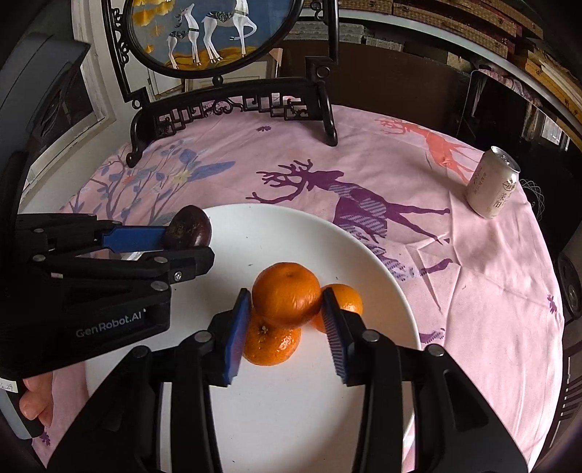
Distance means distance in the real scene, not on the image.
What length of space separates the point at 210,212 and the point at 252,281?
73 millimetres

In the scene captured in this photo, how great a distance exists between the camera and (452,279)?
16.8 centimetres

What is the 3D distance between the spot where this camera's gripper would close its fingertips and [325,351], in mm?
54

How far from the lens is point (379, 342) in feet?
0.225

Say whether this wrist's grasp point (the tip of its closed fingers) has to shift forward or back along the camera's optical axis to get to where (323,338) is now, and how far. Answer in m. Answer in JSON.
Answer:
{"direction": "forward", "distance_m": 0.021}

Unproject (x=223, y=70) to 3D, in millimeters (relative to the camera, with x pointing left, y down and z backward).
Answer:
(108, -279, -285)

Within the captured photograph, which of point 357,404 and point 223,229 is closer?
point 357,404

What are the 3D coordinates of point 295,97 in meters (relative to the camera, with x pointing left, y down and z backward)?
(-0.013, -0.244, -0.336)

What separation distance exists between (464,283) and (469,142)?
0.882 meters

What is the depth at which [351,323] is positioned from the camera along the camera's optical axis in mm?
83

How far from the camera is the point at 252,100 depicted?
34.3cm

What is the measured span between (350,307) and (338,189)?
15.9 centimetres

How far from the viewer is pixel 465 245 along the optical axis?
194 millimetres

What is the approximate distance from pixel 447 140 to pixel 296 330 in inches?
18.82

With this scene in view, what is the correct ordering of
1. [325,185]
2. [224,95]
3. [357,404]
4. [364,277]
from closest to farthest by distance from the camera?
[357,404] → [364,277] → [325,185] → [224,95]

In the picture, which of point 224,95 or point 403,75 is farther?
point 403,75

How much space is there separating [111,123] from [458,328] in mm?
1483

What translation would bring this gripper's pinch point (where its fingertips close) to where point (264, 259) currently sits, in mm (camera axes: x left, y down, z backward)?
(21, -17, -61)

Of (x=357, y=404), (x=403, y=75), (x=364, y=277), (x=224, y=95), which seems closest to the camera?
(x=357, y=404)

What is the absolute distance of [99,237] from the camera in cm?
10.5

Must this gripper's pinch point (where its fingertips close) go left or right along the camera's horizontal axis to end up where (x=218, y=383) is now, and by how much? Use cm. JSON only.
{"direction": "left", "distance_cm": 2.4}

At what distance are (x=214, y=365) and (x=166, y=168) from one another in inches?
13.19

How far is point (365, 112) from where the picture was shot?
413 mm

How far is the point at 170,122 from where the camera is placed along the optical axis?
0.357m

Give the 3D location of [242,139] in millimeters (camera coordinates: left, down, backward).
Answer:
(76, -163, -342)

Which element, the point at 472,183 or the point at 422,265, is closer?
the point at 422,265

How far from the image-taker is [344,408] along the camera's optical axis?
0.383 ft
